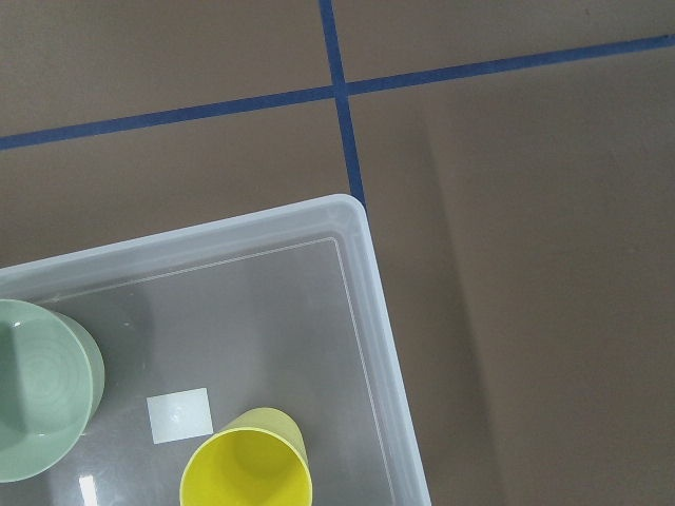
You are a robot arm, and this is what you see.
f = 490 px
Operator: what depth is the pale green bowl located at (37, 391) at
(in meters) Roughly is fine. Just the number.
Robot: 0.36
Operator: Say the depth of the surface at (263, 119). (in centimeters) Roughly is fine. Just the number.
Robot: 38
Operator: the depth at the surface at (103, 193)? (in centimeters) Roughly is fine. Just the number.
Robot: 37
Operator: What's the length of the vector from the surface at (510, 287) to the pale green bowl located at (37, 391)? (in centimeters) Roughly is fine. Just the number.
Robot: 36
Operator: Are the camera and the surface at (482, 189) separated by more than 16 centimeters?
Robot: Yes.
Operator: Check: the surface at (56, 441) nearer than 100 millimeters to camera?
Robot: No.
